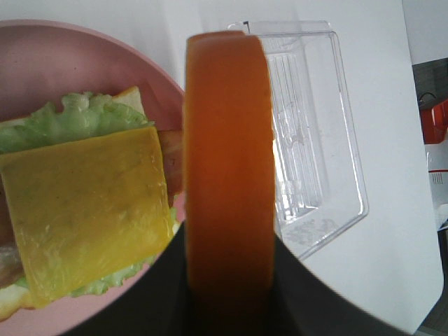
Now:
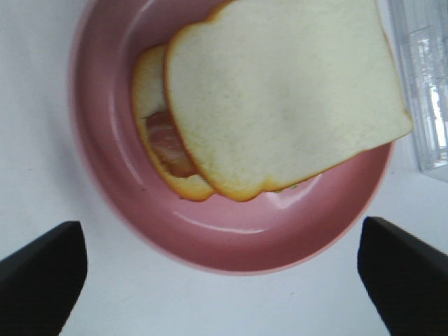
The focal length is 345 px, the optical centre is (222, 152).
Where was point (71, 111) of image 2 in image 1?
out of view
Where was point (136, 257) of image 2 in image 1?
out of view
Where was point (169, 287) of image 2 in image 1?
out of view
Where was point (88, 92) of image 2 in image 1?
out of view
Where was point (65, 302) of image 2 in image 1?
on the gripper
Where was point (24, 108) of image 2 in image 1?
out of view
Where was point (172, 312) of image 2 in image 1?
out of view
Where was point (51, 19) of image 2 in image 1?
out of view
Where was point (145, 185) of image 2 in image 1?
out of view
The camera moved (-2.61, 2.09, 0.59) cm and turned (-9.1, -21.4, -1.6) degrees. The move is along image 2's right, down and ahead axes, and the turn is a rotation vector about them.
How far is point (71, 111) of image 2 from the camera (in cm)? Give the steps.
Same point in image 1: out of view, so can't triangulate
Depth by eye ≈ 19.2 cm
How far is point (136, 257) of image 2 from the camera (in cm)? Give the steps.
Same point in image 1: out of view, so can't triangulate
Depth by eye ≈ 23.2 cm
